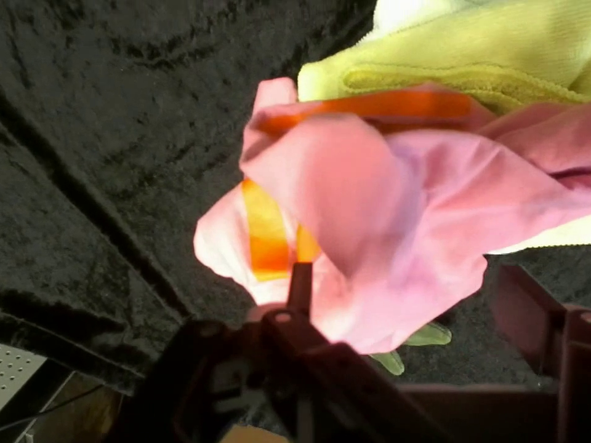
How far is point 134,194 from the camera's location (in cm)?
38.9

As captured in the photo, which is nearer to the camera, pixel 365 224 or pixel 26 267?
pixel 365 224

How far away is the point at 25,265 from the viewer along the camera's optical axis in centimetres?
46.8

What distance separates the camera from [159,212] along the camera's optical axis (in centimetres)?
39.2

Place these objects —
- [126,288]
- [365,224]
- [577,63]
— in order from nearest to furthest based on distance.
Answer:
[365,224] → [577,63] → [126,288]

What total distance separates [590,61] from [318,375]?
0.18m

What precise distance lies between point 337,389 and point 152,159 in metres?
0.32

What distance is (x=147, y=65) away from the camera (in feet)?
1.07

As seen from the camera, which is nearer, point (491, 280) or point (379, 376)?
point (379, 376)

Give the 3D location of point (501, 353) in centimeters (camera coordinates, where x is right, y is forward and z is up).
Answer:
(18.0, 38.4, -11.6)

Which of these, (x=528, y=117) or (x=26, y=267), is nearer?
(x=528, y=117)

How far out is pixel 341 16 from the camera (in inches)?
10.90

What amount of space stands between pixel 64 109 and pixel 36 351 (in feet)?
0.88

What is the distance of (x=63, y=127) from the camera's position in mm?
371

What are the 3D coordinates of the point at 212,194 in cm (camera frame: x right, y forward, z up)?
(-6.7, 36.9, 2.2)

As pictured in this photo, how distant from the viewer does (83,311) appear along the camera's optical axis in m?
0.48

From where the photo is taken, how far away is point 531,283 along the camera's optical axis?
0.14m

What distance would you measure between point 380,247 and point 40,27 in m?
0.31

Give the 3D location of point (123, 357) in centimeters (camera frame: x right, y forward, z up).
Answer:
(-18.3, 49.3, -14.6)

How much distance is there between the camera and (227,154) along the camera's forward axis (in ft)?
1.14

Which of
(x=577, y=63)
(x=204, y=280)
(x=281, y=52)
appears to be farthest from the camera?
(x=204, y=280)

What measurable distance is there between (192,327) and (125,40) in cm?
27.0

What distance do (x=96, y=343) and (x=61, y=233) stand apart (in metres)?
0.13
